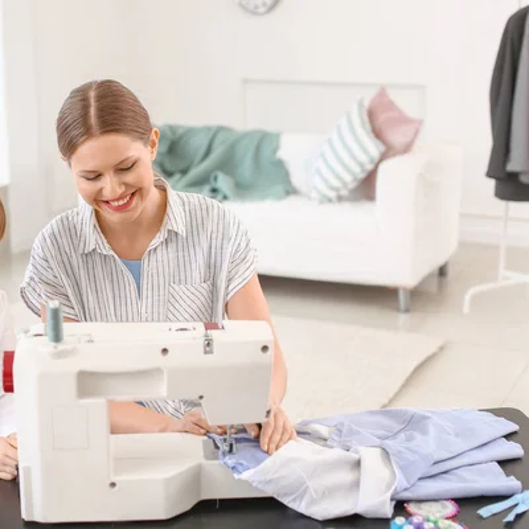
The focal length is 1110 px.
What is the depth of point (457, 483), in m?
1.722
